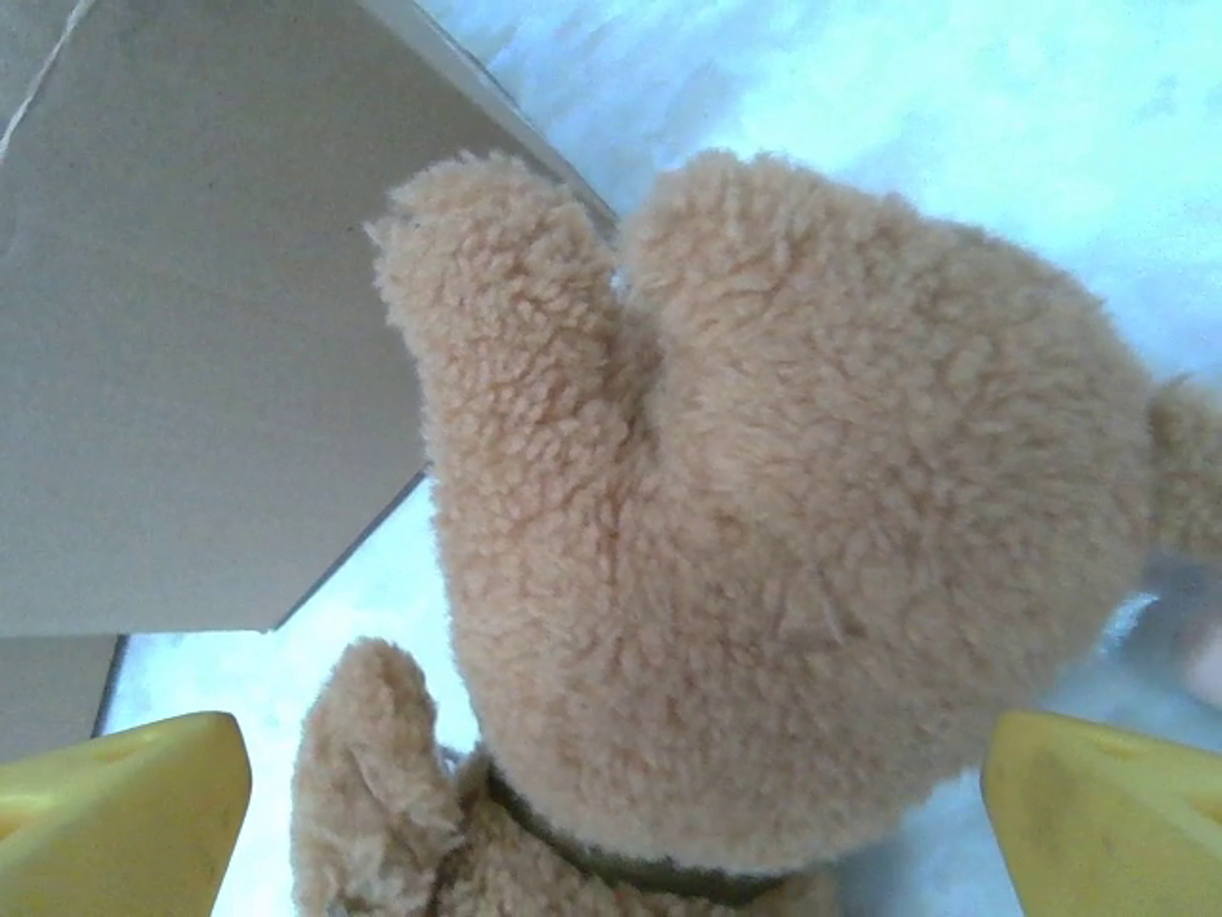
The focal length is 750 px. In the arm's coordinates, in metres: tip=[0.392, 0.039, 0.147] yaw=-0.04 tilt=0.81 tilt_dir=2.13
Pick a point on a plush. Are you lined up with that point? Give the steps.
Plush: pixel (804, 467)
Spot straight below the gripper: (723, 716)
Gap right in the picture: about 0.018 m
Gap up in the picture: about 0.038 m
Picture right, in the arm's axes = (cos(yaw), sin(yaw)) = (cos(-0.04), sin(-0.04)) = (0.999, -0.040)
Picture up, in the arm's axes = (-sin(yaw), cos(yaw)) = (0.040, 0.999)
Move = gap right * picture right + gap up * picture up = 0.018 * (0.999, -0.040) + 0.038 * (0.040, 0.999) = (0.020, 0.037) m
New position = tip + move = (0.392, 0.039) + (0.020, 0.037) = (0.412, 0.076) m
Length of the move = sqrt(0.020^2 + 0.037^2) = 0.042 m
Lined up (within 0.02 m)? 0.042 >= 0.02, so no
